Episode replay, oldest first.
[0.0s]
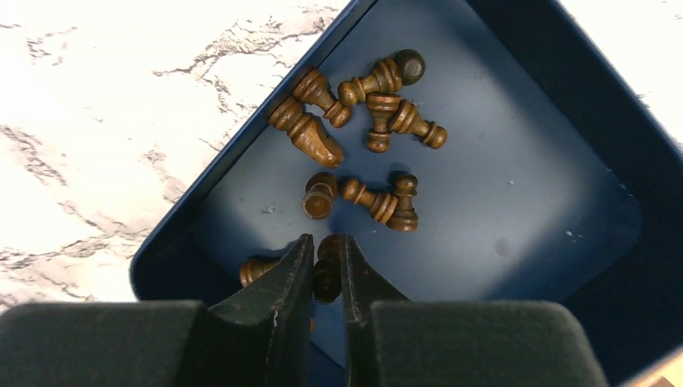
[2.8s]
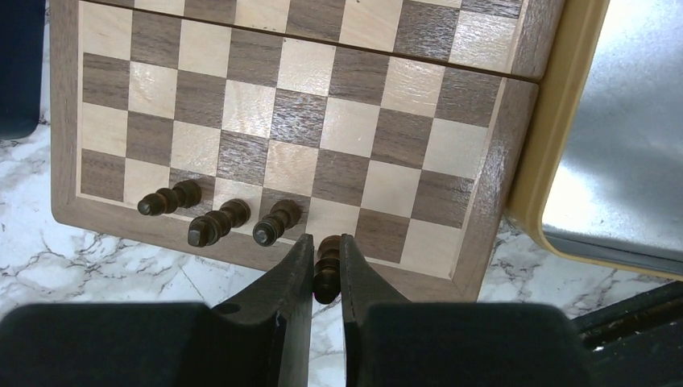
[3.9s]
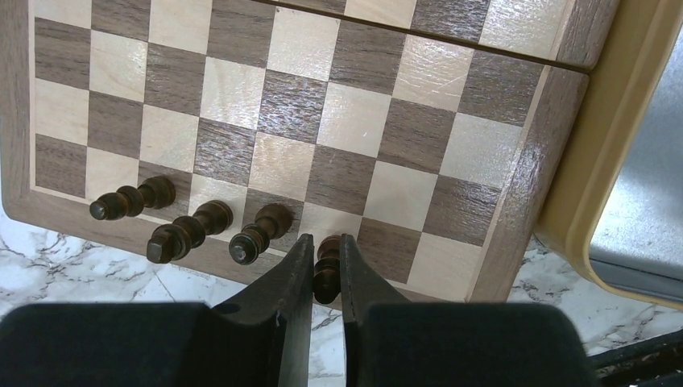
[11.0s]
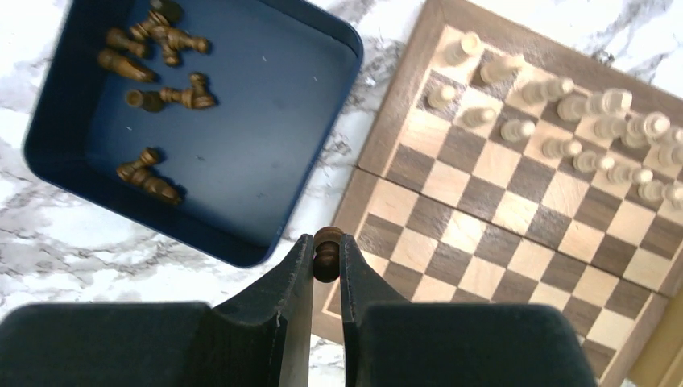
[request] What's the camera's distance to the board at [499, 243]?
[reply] 0.280 m.
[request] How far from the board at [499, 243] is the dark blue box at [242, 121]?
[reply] 0.232 m.
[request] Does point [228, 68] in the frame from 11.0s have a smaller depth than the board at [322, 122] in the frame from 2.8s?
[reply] No.
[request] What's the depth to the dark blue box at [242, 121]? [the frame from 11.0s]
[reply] 0.287 m.
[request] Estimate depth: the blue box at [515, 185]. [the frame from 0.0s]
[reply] 0.179 m.
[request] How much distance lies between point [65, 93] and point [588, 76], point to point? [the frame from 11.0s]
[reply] 0.384 m.
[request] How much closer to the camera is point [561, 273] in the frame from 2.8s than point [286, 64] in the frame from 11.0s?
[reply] 0.049 m.
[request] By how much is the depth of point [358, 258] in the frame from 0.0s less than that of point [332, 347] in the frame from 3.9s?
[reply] 0.112 m.
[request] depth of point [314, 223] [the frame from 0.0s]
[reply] 0.188 m.
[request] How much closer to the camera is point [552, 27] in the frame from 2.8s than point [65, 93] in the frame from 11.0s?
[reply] 0.065 m.
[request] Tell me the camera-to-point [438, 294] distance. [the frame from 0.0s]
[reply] 0.198 m.
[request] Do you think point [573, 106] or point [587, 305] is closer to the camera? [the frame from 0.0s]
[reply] Point [573, 106].
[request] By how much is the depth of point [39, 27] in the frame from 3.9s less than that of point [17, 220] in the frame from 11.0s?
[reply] 0.125 m.
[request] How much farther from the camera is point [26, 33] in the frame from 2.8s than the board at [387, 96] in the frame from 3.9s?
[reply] 0.064 m.
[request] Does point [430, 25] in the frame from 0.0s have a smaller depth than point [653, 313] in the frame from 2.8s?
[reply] Yes.
